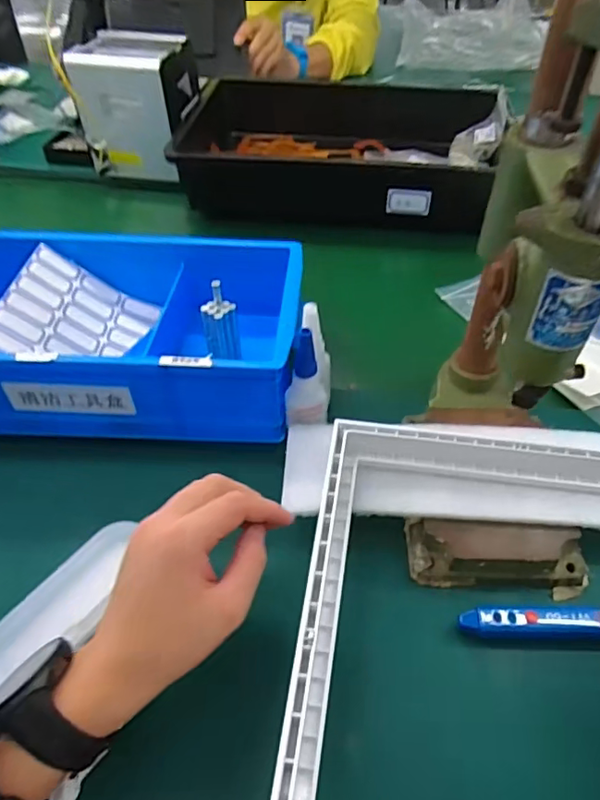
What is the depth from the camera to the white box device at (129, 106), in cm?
74.2
